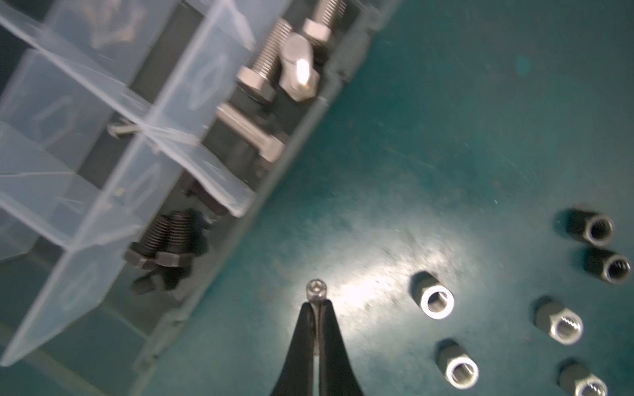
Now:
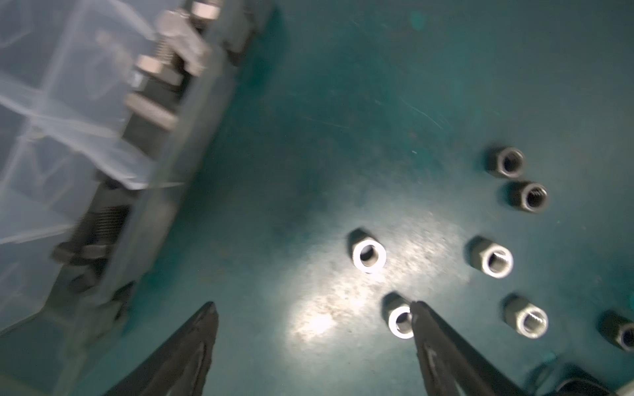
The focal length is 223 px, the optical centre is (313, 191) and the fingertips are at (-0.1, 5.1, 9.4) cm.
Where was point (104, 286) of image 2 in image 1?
[188, 303]
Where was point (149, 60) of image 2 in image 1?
[250, 74]
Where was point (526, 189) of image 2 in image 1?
[610, 259]
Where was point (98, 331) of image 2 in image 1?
[168, 343]
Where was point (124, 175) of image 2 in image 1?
[227, 200]
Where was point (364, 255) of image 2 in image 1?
[430, 298]
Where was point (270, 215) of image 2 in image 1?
[337, 243]
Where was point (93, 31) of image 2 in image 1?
[211, 44]
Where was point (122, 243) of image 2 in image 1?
[206, 260]
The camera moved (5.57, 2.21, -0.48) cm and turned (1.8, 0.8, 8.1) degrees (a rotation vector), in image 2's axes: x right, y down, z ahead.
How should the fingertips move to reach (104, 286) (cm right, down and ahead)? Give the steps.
Same point in image 1: (188, 303)
Lens distortion: small
Without the rotation = (188, 303) rotated by (-1.8, -0.8, -8.1) degrees = (200, 330)
Shift in x = 200 - 104 = 96 px
Pixels from centre = 200 - 313 = -113 px
Depth = (focal length * move right - pixels from centre * move ahead) / shift = (223 * 5.57 - (-113) * (-0.48)) / 96 = (1242.11 - 54.24) / 96 = 1187.87 / 96 = 12.4 cm
Right of the camera ~ -11.7 cm
Down from the camera ~ 5.0 cm
From the fingertips = (right, down, depth) - fingertips = (-11.7, 5.0, 12.4) - (-0.1, 5.1, 9.4) = (-11.6, -0.1, 3.0) cm
Is that point where the fingertips would close? no
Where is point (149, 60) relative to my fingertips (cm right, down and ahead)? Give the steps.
Same point in image 1: (250, 74)
Lens distortion: small
Without the rotation = (250, 74) rotated by (-1.8, -0.8, -8.1) degrees = (232, 92)
Shift in x = 232 - 149 = 83 px
Pixels from centre = 232 - 313 = -81 px
Depth = (focal length * move right - pixels from centre * move ahead) / shift = (223 * 5.57 - (-81) * (-0.48)) / 83 = (1242.11 - 38.88) / 83 = 1203.23 / 83 = 14.5 cm
Right of the camera ~ -10.7 cm
Down from the camera ~ -8.0 cm
From the fingertips = (right, down, depth) - fingertips = (-10.7, -8.0, 14.5) - (-0.1, 5.1, 9.4) = (-10.6, -13.1, 5.1) cm
Is that point where the fingertips would close? no
